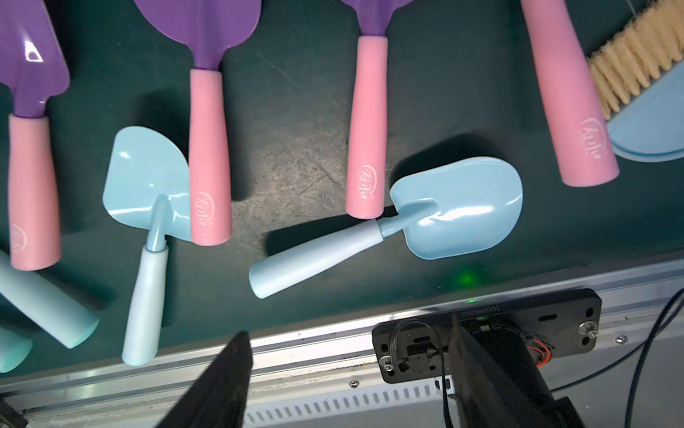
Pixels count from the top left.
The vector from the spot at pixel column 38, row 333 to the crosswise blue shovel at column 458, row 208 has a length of 39 cm.
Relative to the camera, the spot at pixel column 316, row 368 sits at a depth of 32 cm.
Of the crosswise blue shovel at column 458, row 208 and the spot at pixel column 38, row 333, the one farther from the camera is the spot at pixel column 38, row 333.
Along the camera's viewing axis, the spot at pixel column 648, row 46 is 17 cm out.
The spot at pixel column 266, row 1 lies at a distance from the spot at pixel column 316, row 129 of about 8 cm.
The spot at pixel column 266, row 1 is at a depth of 16 cm.
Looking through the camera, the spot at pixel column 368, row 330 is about 29 cm away.
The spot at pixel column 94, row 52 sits 18 cm from the camera.
